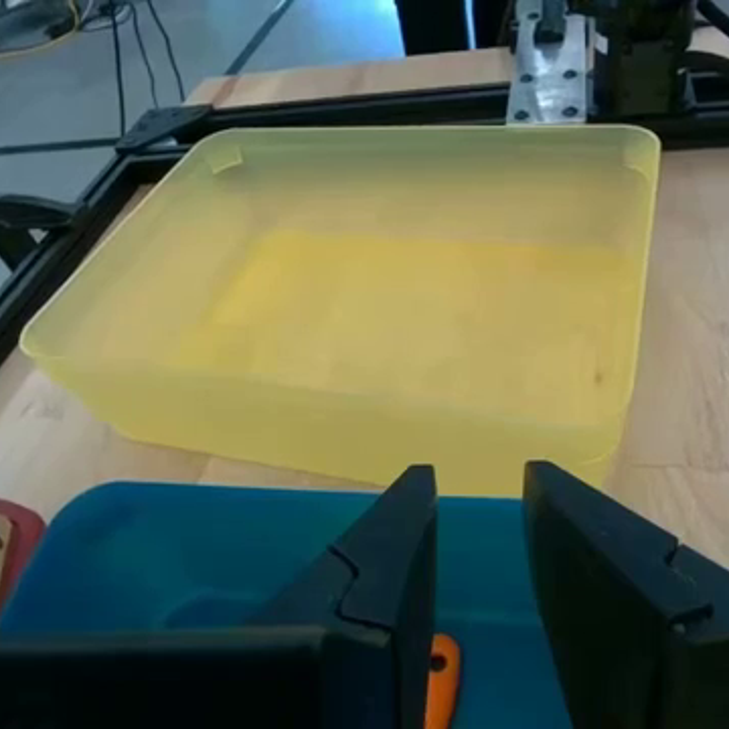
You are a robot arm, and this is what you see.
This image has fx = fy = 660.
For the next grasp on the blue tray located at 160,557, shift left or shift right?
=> Left!
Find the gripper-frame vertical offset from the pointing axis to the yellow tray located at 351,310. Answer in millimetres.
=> It's 35 mm down in the gripper's frame.
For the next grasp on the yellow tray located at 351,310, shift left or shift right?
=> Left!
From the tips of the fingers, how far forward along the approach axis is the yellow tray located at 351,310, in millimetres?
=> Still 250 mm.
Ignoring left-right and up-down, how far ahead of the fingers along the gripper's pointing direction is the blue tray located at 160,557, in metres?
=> Around 0.100 m to go.
